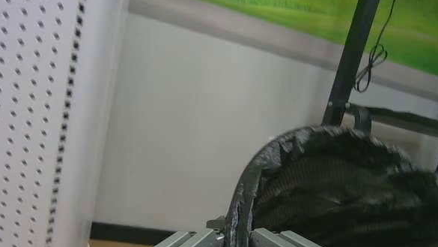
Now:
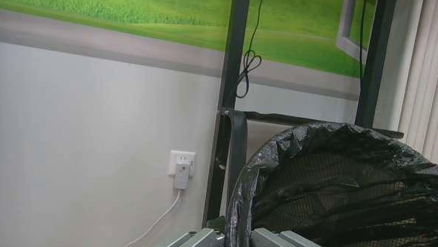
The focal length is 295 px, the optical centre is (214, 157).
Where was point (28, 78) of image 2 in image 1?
[147, 51]
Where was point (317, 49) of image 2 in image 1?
[423, 48]
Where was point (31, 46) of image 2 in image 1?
[154, 19]
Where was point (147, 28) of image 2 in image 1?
[265, 11]
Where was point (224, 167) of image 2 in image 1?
hidden
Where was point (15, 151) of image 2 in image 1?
[125, 122]
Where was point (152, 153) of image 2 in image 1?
[250, 138]
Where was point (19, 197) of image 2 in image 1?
[122, 168]
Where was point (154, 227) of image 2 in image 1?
hidden
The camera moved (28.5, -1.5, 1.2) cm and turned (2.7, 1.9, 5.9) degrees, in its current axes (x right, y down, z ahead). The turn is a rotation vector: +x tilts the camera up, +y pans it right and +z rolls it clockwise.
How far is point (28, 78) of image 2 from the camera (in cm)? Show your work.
Same point in image 1: (147, 51)
Lens distortion: small
Without the rotation = (147, 51) rotated by (-2.7, -1.9, -5.9) degrees = (128, 73)
Parallax in x = 128 - 28 = 100 px
Pixels from centre = 128 - 214 = -86 px
Depth = (focal length * move right - pixels from centre * move ahead) / parallax = (295 * 28.5 - (-86) * 1.2) / 100 = (8407.5 - (-103.2)) / 100 = 8510.7 / 100 = 85.1 cm
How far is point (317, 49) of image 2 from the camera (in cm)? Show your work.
Same point in image 1: (423, 48)
Lens distortion: small
Without the rotation = (423, 48) rotated by (-2.7, -1.9, -5.9) degrees = (394, 46)
Parallax in x = 394 - 317 = 77 px
Pixels from centre = 394 - 214 = 180 px
Depth = (focal length * move right - pixels from centre * move ahead) / parallax = (295 * 28.5 - 180 * 1.2) / 77 = (8407.5 - 216) / 77 = 8191.5 / 77 = 106.4 cm
